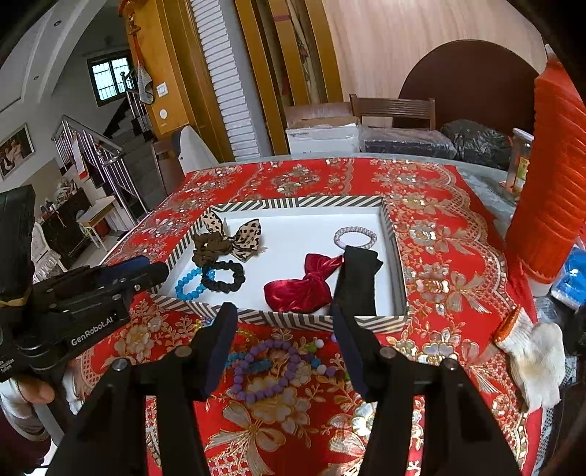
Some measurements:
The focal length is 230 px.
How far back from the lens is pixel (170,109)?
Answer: approximately 105.5 cm
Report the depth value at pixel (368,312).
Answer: approximately 20.4 cm
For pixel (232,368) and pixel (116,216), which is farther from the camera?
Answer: pixel (116,216)
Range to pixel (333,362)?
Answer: approximately 20.1 cm
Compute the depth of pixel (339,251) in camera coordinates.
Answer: approximately 31.4 cm
